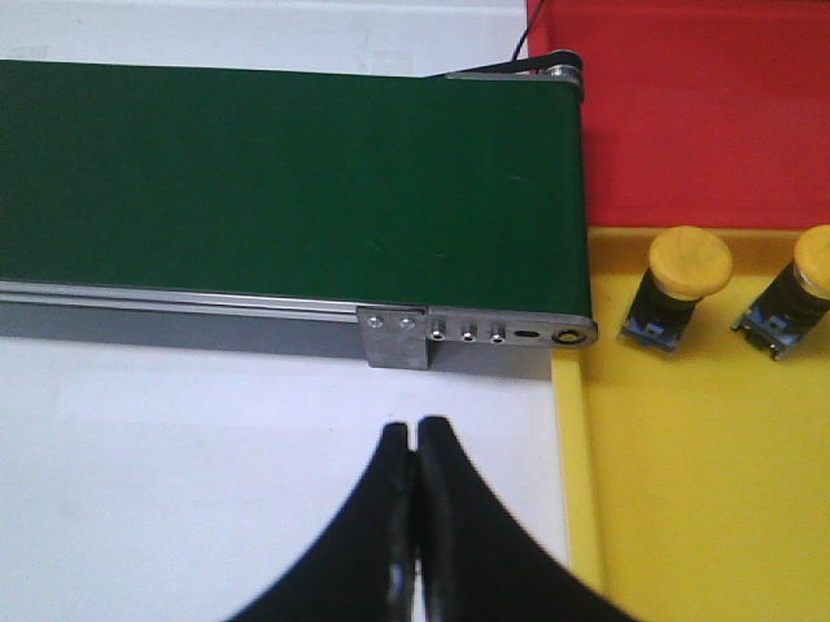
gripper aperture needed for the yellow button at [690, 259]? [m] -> 0.037 metres
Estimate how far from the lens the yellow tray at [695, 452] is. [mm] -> 331 millimetres
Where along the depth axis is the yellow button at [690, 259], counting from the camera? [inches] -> 11.8 inches
